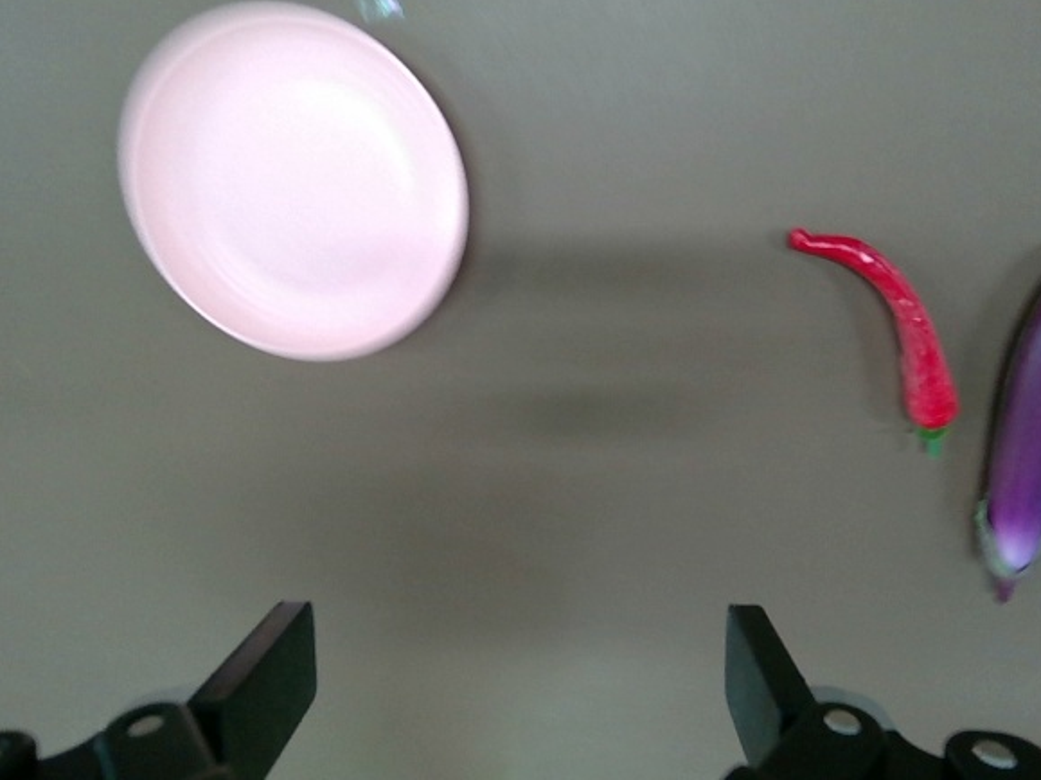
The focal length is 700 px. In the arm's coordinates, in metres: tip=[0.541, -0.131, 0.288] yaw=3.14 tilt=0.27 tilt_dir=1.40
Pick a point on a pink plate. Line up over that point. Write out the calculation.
Pink plate: pixel (292, 160)
Going straight down, the gripper lands at: (570, 294)
Error right in the picture ≈ -0.164 m
Error up in the picture ≈ 0.085 m
Picture right, in the arm's axes = (cos(yaw), sin(yaw)) = (cos(3.14), sin(3.14)) = (-1.000, 0.002)
Picture up, in the arm's axes = (-sin(yaw), cos(yaw)) = (-0.002, -1.000)
Move = error right * picture right + error up * picture up = -0.164 * (-1.000, 0.002) + 0.085 * (-0.002, -1.000) = (0.164, -0.085) m
Target = tip + move = (0.541, -0.131) + (0.164, -0.085) = (0.705, -0.216) m
Distance to move = sqrt(0.164^2 + (-0.085)^2) = 0.185 m
Lined up to begin with (within 0.02 m)? 0.185 >= 0.02, so no
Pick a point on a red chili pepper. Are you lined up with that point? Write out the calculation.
Red chili pepper: pixel (930, 394)
Going straight down, the gripper lands at: (570, 294)
Error right in the picture ≈ 0.221 m
Error up in the picture ≈ -0.059 m
Picture right, in the arm's axes = (cos(yaw), sin(yaw)) = (cos(3.14), sin(3.14)) = (-1.000, 0.002)
Picture up, in the arm's axes = (-sin(yaw), cos(yaw)) = (-0.002, -1.000)
Move = error right * picture right + error up * picture up = 0.221 * (-1.000, 0.002) + (-0.059) * (-0.002, -1.000) = (-0.221, 0.059) m
Target = tip + move = (0.541, -0.131) + (-0.221, 0.059) = (0.320, -0.072) m
Distance to move = sqrt((-0.221)^2 + 0.059^2) = 0.229 m
Lined up (within 0.02 m)? 0.229 >= 0.02, so no
